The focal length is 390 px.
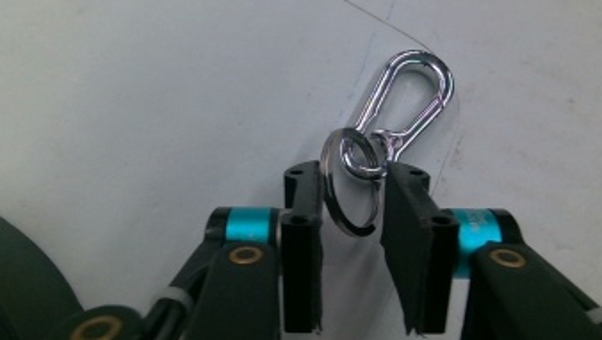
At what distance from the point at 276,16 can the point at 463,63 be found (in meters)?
0.064

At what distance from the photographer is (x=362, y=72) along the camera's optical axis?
125mm

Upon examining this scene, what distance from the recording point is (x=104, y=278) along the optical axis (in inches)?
4.26

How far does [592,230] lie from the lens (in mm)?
118

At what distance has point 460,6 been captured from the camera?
0.133 m

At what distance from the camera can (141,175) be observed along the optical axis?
0.376 ft

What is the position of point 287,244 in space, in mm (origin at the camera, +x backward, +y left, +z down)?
(-71, 2, 14)

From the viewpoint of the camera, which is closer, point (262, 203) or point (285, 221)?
point (285, 221)

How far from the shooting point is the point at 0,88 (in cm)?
11.8

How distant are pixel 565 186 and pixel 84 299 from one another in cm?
14.8

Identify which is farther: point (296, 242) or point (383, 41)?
point (383, 41)

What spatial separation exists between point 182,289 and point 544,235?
0.358 ft

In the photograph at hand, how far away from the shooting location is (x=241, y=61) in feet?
0.406

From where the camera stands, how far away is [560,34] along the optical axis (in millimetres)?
133

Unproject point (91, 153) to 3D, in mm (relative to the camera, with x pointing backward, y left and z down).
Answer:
(-115, 61, -5)

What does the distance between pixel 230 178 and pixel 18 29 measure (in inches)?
3.17

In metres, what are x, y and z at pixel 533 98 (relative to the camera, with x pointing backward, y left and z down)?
(-0.127, -0.078, -0.024)

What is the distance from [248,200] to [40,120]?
0.066m

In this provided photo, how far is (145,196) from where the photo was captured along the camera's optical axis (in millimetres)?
113

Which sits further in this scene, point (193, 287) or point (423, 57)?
point (423, 57)

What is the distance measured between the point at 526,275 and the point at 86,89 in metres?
0.124
